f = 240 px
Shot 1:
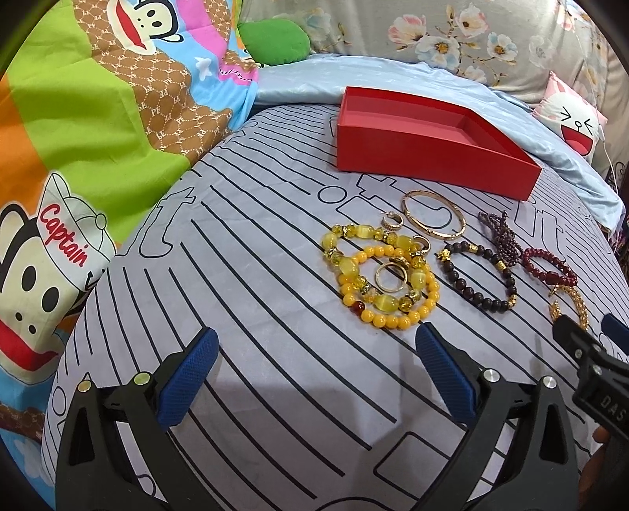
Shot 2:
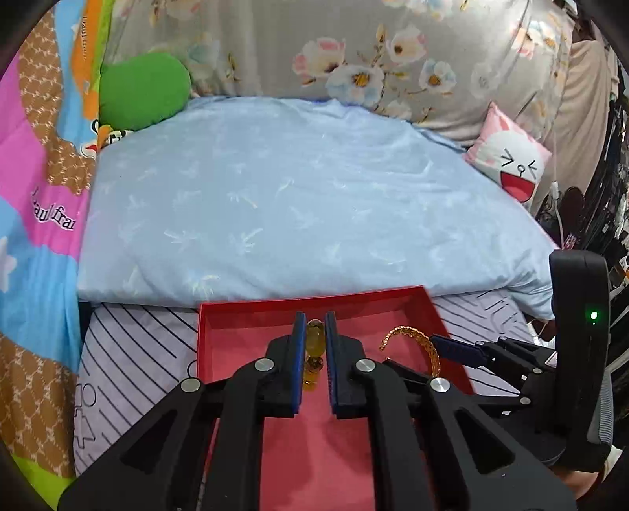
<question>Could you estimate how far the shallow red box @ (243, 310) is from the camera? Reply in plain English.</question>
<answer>The range from the camera to the shallow red box @ (243, 310) is 220 millimetres.</answer>
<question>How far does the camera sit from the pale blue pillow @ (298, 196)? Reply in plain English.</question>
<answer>In this image, the depth of the pale blue pillow @ (298, 196) is roughly 363 millimetres.</answer>
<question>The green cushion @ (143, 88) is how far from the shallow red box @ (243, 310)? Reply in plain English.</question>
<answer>Between the shallow red box @ (243, 310) and the green cushion @ (143, 88), the distance is 736 millimetres.</answer>
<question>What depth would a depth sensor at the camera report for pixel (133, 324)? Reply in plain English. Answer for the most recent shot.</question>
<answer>Relative to the camera, pixel (133, 324) sits at a depth of 211 millimetres.</answer>
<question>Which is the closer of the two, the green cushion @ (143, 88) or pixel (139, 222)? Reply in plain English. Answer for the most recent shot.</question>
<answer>The nearer to the camera, of the green cushion @ (143, 88) and pixel (139, 222), is pixel (139, 222).</answer>
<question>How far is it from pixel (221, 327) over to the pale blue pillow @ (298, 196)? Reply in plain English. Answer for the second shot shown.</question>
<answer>Between pixel (221, 327) and the pale blue pillow @ (298, 196), the distance is 224 millimetres.</answer>
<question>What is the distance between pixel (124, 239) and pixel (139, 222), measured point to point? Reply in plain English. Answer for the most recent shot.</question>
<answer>Measured point to point, pixel (124, 239) and pixel (139, 222) are 34 millimetres apart.</answer>
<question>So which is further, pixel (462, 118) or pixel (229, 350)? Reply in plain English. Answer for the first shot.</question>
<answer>Of the two, pixel (462, 118) and pixel (229, 350), the farther is pixel (462, 118).</answer>
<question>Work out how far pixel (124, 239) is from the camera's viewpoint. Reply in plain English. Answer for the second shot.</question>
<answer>The depth of pixel (124, 239) is 236 millimetres.</answer>
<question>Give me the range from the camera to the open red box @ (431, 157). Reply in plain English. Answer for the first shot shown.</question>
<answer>Along the camera's viewing axis, the open red box @ (431, 157) is 204 millimetres out.</answer>
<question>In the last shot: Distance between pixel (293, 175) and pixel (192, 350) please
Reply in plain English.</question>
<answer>The segment joining pixel (293, 175) and pixel (192, 350) has a length of 316 millimetres.</answer>
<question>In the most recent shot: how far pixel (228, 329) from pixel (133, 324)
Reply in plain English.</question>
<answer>The real-world distance between pixel (228, 329) and pixel (133, 324) is approximately 117 millimetres.</answer>
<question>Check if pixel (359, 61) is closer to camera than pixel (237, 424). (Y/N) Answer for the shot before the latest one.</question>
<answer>N</answer>
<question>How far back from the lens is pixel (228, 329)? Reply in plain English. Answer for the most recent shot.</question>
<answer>The depth of pixel (228, 329) is 234 millimetres.</answer>
